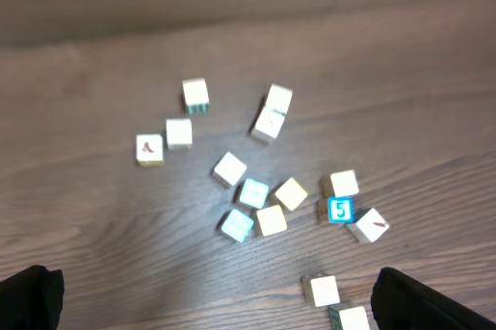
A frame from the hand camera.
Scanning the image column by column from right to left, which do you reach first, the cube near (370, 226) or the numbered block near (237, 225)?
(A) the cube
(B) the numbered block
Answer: (A)
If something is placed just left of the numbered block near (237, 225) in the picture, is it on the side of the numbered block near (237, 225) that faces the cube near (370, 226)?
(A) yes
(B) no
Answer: (B)
